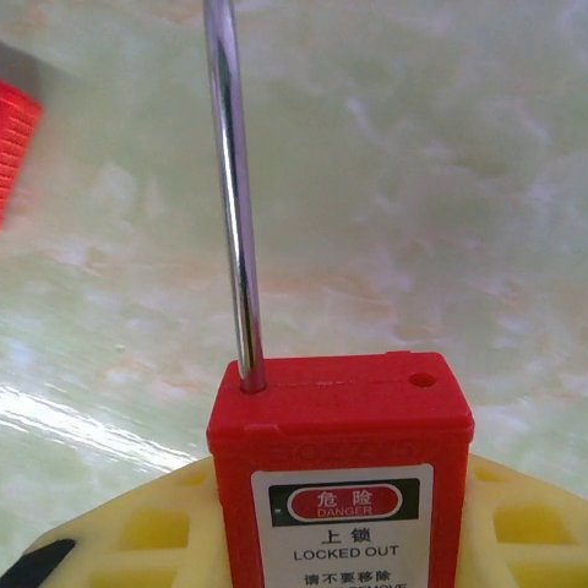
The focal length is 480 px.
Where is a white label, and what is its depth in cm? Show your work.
Pixel: (335, 527)
Edge pixels: (259, 526), (430, 526)
Size in pixels = 430 − 259 = 171 px
Real size ≈ 2.6 cm
Depth = focal length × real size / size in pixels = 480 × 2.6 / 171 = 7.3 cm
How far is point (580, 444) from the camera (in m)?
0.208
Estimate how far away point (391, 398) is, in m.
0.072
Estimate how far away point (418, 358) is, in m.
0.083
